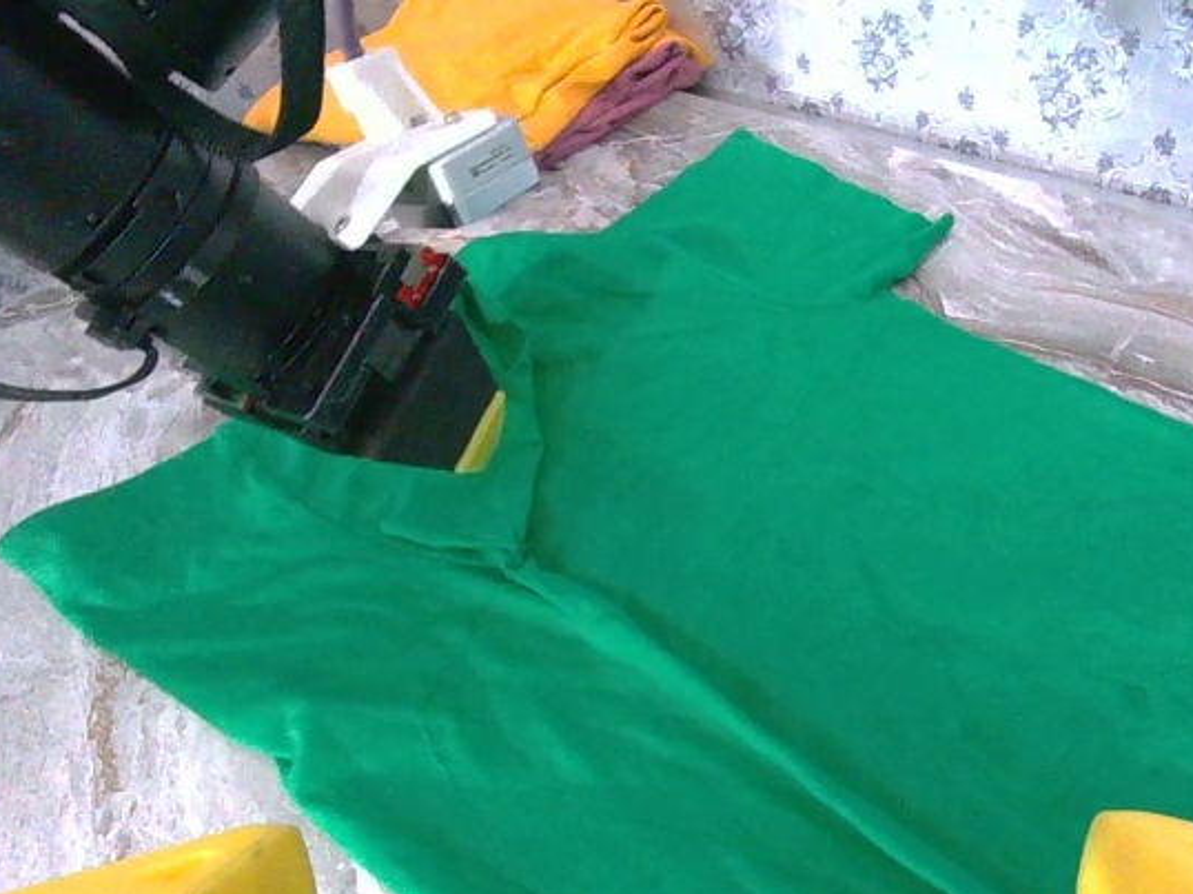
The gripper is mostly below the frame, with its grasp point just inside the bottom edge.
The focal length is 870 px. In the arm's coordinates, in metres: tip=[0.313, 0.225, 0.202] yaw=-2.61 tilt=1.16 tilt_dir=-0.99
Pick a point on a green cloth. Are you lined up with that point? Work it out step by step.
Green cloth: pixel (737, 704)
Spot straight below the gripper: below the image
Gap right in the image ≈ -0.005 m
Gap up in the image ≈ 0.118 m
Image right, in the arm's axes = (cos(yaw), sin(yaw)) = (cos(-2.61), sin(-2.61)) = (-0.862, -0.507)
Image up, in the arm's axes = (-sin(yaw), cos(yaw)) = (0.507, -0.862)
Move = gap right × image right + gap up × image up = -0.005 × (-0.862, -0.507) + 0.118 × (0.507, -0.862) = (0.064, -0.099) m
New position = tip + move = (0.313, 0.225) + (0.064, -0.099) = (0.377, 0.126) m
Length of the move = √(0.064² + (-0.099)²) = 0.118 m
Lined up (within 0.02 m)? 0.118 ≥ 0.02, so no
